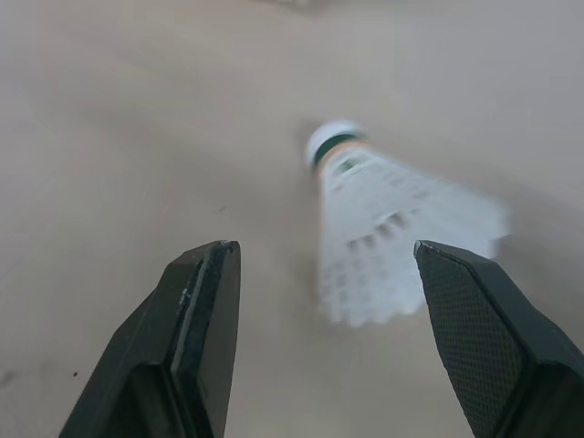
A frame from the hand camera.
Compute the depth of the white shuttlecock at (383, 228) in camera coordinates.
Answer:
~0.147m
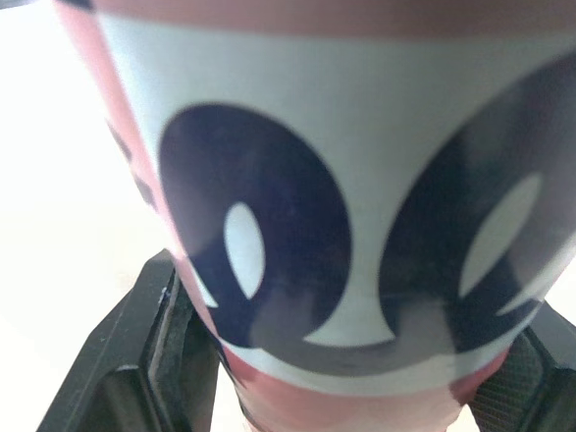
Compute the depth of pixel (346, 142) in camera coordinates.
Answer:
~0.048m
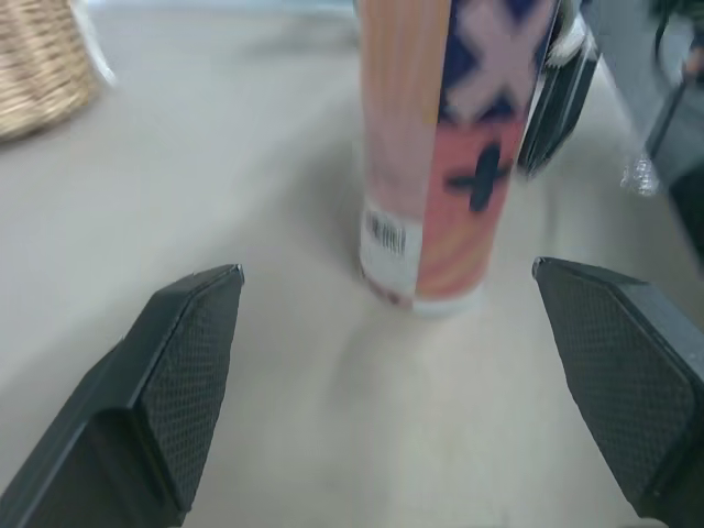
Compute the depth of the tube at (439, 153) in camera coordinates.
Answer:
~0.147m
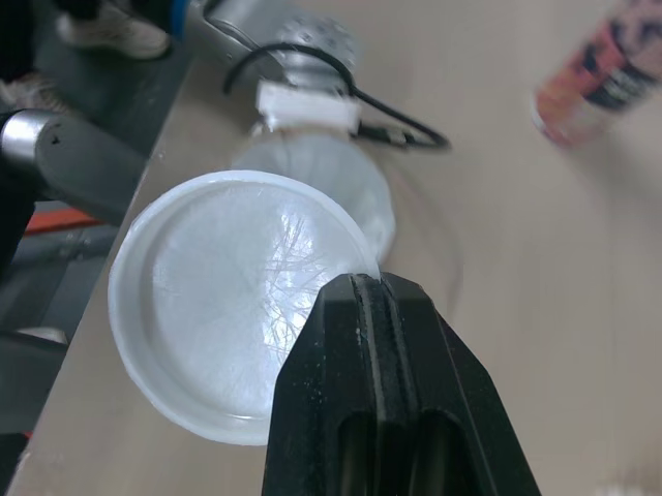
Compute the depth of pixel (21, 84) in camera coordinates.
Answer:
~0.931m
